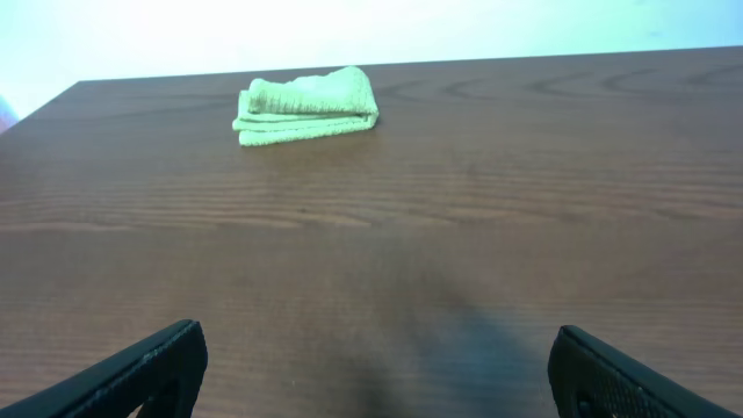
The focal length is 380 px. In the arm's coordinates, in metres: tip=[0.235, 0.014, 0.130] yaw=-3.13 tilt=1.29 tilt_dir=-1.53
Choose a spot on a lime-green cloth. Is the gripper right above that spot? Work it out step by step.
Lime-green cloth: at (316, 106)
Going straight down, the gripper lands: below the image
Error right in the image ≈ -0.073 m
Error up in the image ≈ 0.340 m
Image right, in the arm's axes = (cos(yaw), sin(yaw)) = (cos(-3.13), sin(-3.13)) = (-1.000, -0.012)
Image up, in the arm's axes = (-sin(yaw), cos(yaw)) = (0.012, -1.000)
Move = error right * image right + error up * image up = -0.073 * (-1.000, -0.012) + 0.340 * (0.012, -1.000) = (0.077, -0.339) m
New position = tip + move = (0.235, 0.014) + (0.077, -0.339) = (0.312, -0.325) m
Distance to move = sqrt(0.077^2 + (-0.339)^2) = 0.348 m
Lined up (within 0.02 m)? 0.348 >= 0.02, so no
